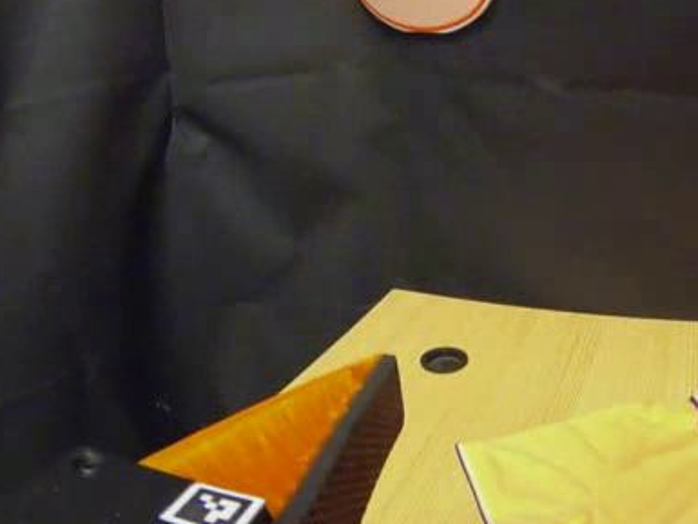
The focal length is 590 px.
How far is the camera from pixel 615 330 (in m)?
0.657

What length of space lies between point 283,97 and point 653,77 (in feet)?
1.677

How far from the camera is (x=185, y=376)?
954 millimetres

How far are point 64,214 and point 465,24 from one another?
624mm

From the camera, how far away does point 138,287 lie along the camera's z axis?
0.880 metres

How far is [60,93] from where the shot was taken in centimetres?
73.0

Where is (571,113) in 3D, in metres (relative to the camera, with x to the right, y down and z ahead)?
(0.250, -0.189, 0.598)

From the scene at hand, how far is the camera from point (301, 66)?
782mm

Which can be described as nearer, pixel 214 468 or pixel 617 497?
pixel 214 468

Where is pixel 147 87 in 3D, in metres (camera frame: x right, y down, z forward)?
(-0.328, -0.274, 0.835)

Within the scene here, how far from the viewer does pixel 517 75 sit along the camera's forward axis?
0.614 m

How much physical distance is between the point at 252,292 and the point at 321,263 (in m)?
0.129

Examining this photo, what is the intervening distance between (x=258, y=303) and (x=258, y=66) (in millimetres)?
413

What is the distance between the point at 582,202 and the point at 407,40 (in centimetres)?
32.2

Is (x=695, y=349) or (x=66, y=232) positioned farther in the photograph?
(x=66, y=232)

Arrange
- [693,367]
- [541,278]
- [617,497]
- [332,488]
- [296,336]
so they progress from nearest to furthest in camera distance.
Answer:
[332,488] → [617,497] → [693,367] → [541,278] → [296,336]

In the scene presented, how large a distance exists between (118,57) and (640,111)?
731mm

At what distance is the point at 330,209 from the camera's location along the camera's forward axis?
868 millimetres

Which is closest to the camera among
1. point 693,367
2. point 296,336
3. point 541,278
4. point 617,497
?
point 617,497

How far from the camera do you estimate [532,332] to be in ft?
2.298

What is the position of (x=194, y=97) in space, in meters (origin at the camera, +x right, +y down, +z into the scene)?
(-0.250, -0.266, 0.850)

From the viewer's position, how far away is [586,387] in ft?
1.887
